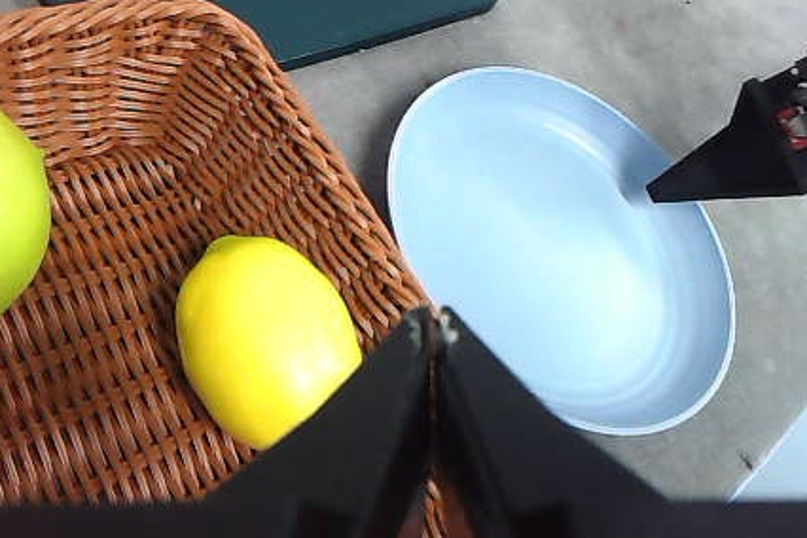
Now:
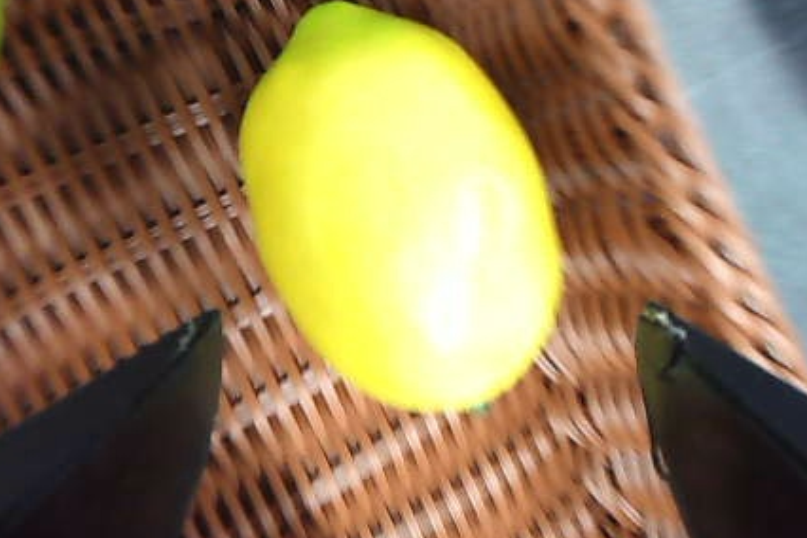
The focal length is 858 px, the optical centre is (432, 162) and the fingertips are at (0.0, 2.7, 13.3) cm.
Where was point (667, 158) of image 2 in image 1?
[412, 295]
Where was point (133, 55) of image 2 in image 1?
[95, 293]
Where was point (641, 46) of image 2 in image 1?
[388, 243]
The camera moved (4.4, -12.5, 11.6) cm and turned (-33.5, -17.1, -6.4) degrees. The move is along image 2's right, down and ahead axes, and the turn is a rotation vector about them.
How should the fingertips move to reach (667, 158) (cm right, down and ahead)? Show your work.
Same point in image 1: (412, 295)
Lens distortion: small
Without the rotation = (412, 295) rotated by (33.5, 17.1, 6.4) degrees = (707, -228)
Shift in y = -228 - 158 = -386 px
Pixels from centre = -228 - 162 = -390 px
Depth = (focal length · move down - pixels from centre · move ahead) / shift = (858 · (-12.5) - (-390) · 11.6) / (-386) = (-10725 - (-4524)) / (-386) = -6201 / (-386) = 16.1 cm
Right of the camera = (x - centre x) · depth / focal length = (667 - 432) · 16.1 / 858 = 4.4 cm
Down from the camera = (y - centre y) · depth / focal length = (158 - 162) · 16.1 / 858 = -0.1 cm
From the fingertips = (right, down, depth) - fingertips = (4.4, -0.1, 16.1) - (0.0, 2.7, 13.3) = (4.4, -2.8, 2.8) cm
Is that point where the fingertips would close? no
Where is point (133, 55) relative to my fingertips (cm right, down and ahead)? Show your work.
Same point in image 1: (95, 293)
Lens distortion: small
Without the rotation = (95, 293) rotated by (33.5, 17.1, 6.4) degrees = (372, -255)
Shift in y = -255 - 55 = -310 px
Pixels from centre = -255 - 162 = -417 px
Depth = (focal length · move down - pixels from centre · move ahead) / shift = (858 · (-12.5) - (-417) · 11.6) / (-310) = (-10725 - (-4837.2)) / (-310) = -5887.8 / (-310) = 19.0 cm
Right of the camera = (x - centre x) · depth / focal length = (133 - 432) · 19.0 / 858 = -6.6 cm
Down from the camera = (y - centre y) · depth / focal length = (55 - 162) · 19.0 / 858 = -2.4 cm
From the fingertips = (right, down, depth) - fingertips = (-6.6, -2.4, 19.0) - (0.0, 2.7, 13.3) = (-6.6, -5.1, 5.7) cm
Is that point where the fingertips would close? no
